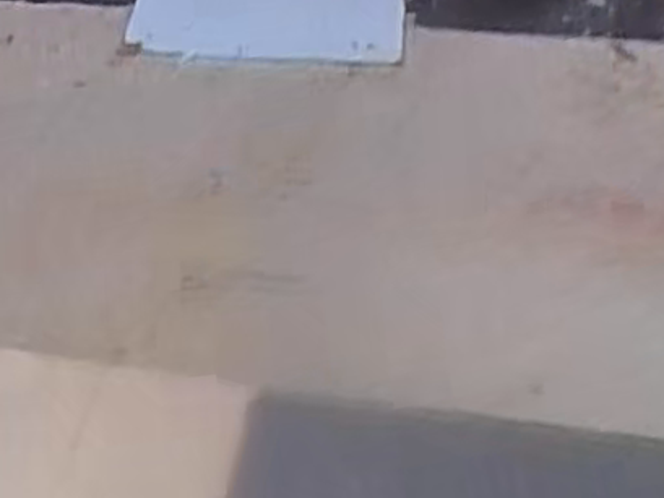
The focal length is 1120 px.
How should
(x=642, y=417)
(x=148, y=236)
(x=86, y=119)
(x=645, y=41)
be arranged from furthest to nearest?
(x=645, y=41), (x=86, y=119), (x=148, y=236), (x=642, y=417)

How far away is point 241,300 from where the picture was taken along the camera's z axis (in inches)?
20.69

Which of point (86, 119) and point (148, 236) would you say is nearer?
point (148, 236)

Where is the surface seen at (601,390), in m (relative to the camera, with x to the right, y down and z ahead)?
(0.114, 0.060, 0.491)

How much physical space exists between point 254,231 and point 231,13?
19.0 centimetres

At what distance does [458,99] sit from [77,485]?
0.321 m

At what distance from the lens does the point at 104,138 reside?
60.3 centimetres

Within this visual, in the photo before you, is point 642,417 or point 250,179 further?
point 250,179

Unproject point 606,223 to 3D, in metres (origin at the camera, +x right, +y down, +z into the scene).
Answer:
(0.134, -0.013, 0.566)

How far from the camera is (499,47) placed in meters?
0.673

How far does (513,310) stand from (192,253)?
0.154m

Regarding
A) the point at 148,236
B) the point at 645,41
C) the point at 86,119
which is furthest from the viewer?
the point at 645,41

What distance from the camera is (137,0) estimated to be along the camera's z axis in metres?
0.697

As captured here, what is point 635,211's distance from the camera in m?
0.575

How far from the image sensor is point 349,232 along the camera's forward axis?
55.8cm

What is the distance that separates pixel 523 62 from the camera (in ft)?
2.177

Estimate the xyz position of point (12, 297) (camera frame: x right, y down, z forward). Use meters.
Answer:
(-0.152, 0.023, 0.520)

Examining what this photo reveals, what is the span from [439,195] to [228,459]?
0.668 ft

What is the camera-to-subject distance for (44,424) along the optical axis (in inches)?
17.51

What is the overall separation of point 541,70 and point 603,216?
123 millimetres

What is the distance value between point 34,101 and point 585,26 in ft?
1.087

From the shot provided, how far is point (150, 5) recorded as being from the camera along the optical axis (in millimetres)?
694
